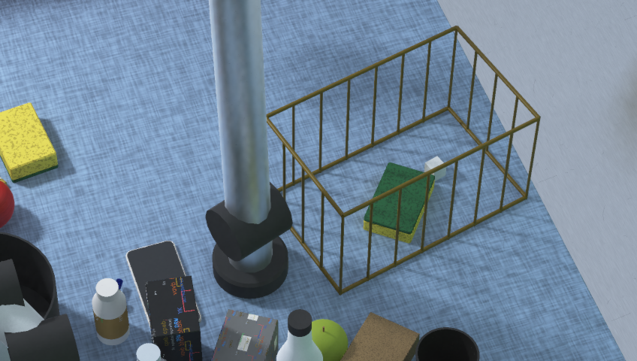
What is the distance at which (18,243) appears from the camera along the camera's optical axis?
2.53 metres

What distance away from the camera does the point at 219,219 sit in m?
2.50

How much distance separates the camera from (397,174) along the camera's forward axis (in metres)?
2.70

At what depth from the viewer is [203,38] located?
9.516 ft

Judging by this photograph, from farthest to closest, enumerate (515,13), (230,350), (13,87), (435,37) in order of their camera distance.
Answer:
(515,13) → (13,87) → (435,37) → (230,350)

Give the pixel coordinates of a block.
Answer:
(433, 164)

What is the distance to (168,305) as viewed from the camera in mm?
2401

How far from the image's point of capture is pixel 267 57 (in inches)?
113.29

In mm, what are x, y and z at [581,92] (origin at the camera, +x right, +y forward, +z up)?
(534, 3767, 178)

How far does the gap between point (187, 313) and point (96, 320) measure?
18.2cm

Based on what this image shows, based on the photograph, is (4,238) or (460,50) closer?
(4,238)

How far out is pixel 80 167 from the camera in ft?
8.99

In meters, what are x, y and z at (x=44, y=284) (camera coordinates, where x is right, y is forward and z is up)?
(-0.377, 2.557, -0.143)

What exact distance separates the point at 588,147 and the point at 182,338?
1502mm

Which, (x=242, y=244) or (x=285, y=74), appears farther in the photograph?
(x=285, y=74)

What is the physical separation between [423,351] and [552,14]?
1588mm

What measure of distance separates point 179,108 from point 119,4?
0.24m

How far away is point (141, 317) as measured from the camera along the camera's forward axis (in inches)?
101.48
